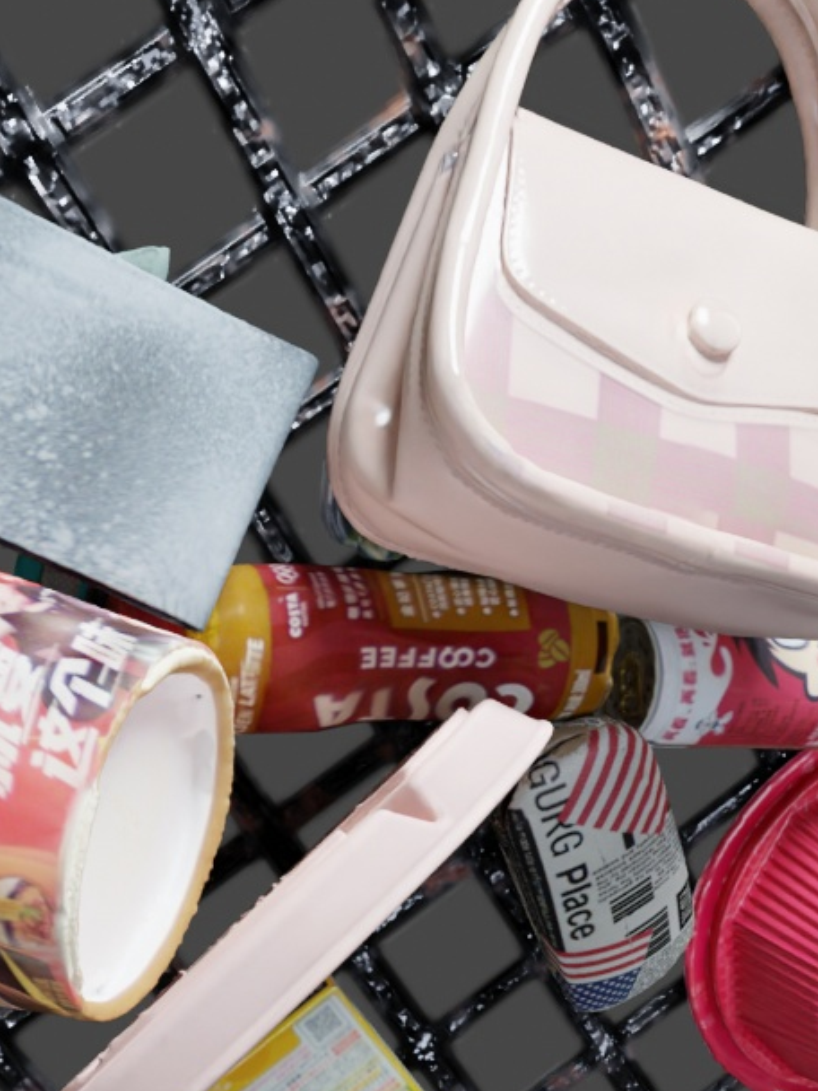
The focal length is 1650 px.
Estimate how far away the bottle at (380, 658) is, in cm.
56.3
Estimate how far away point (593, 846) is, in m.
0.60
